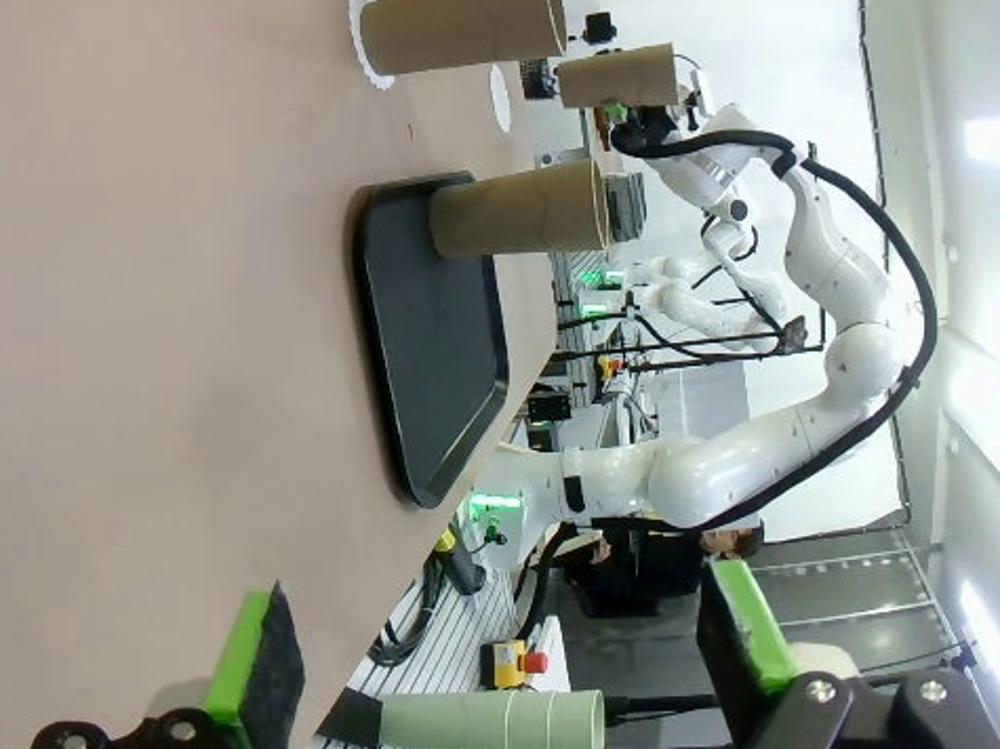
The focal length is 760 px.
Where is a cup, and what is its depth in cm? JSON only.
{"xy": [630, 76], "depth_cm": 96.7}
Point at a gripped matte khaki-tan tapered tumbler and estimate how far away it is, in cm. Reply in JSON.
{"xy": [500, 13], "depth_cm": 54.5}
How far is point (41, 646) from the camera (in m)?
0.23
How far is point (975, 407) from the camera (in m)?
3.27
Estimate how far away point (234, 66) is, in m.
0.41
